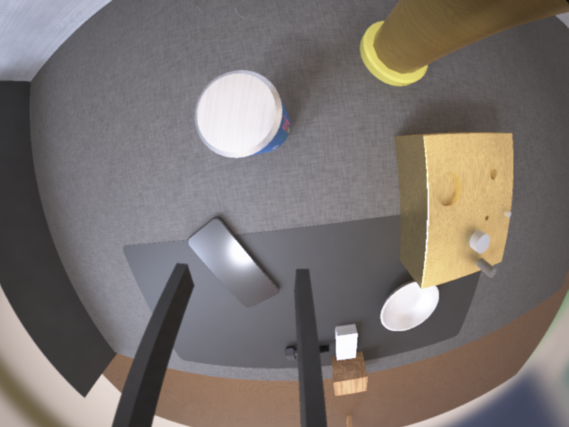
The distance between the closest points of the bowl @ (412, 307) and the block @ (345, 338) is 0.045 m.
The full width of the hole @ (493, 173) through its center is 0.013 m.
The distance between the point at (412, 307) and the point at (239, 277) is 0.296 m.
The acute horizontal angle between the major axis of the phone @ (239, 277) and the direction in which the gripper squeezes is 52°.
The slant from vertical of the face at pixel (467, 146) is 90°.
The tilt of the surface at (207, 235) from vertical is 90°.
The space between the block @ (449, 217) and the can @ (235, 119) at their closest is 0.132 m.
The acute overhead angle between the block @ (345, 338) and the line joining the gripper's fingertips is 79°.
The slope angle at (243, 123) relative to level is 0°.
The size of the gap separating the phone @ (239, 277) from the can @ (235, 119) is 0.100 m.
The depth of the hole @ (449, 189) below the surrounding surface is 0.007 m.
